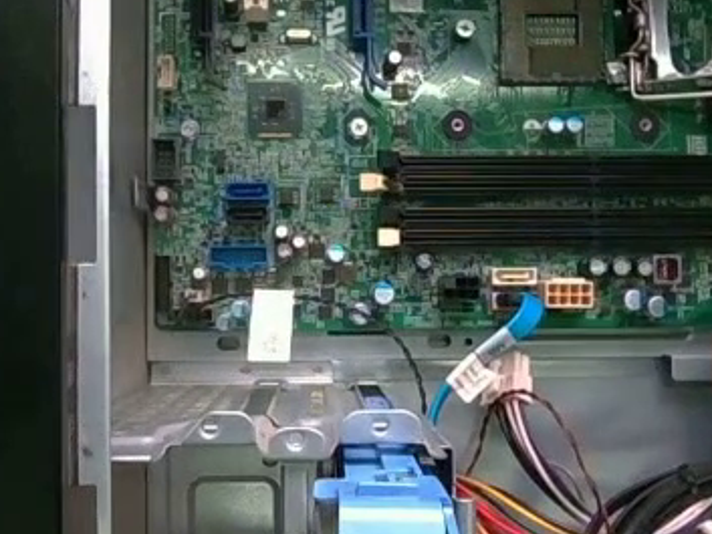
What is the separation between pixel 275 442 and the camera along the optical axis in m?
0.168

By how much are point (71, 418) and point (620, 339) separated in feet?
0.774

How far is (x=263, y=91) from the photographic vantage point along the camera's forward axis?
1.022ft

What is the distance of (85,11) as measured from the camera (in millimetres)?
160

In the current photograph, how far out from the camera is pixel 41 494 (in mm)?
150

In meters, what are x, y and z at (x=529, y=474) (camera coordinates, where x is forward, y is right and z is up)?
(0.300, 0.064, -0.078)

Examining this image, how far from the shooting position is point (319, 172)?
31.3 cm

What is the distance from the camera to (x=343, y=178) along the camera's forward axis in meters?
0.313

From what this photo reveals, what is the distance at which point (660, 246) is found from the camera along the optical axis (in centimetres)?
31.6

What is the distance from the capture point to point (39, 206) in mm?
152

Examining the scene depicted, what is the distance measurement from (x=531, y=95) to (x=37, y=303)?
0.740ft

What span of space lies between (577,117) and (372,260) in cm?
9.7

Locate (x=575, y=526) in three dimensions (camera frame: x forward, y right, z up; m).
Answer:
(0.302, 0.082, -0.098)

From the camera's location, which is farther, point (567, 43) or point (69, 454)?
point (567, 43)

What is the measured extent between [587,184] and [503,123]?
4.1 centimetres

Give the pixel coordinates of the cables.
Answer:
(581, 514)
